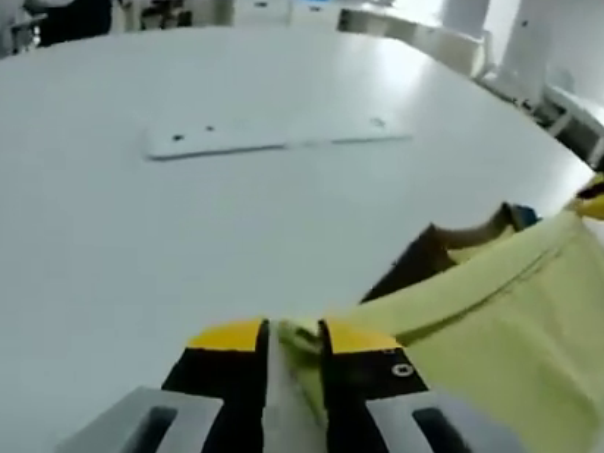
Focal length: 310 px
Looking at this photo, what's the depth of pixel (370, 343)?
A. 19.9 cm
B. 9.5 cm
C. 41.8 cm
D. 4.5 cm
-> B
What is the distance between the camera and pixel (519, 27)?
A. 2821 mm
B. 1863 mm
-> A
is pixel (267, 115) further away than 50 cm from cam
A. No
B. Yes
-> A
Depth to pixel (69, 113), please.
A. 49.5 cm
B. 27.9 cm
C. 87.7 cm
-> B
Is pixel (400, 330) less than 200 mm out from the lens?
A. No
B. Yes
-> B
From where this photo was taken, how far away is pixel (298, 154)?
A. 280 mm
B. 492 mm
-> A
